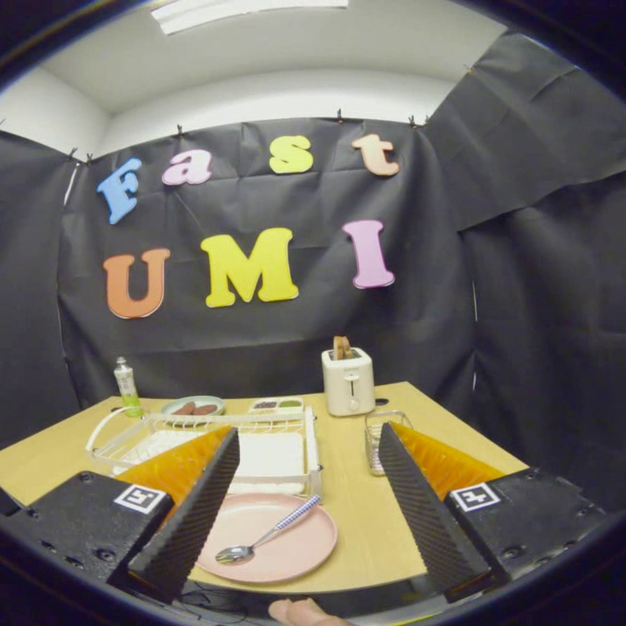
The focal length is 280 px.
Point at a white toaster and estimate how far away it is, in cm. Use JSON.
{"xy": [349, 380], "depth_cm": 64.1}
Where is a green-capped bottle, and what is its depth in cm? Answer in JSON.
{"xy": [127, 387], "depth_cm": 67.5}
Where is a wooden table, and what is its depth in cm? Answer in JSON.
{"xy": [369, 512], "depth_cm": 28.3}
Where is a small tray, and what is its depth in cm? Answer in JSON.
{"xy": [276, 404], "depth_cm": 76.2}
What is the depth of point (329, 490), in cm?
35.1
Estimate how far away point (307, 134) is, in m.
0.986
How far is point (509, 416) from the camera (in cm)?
74.4
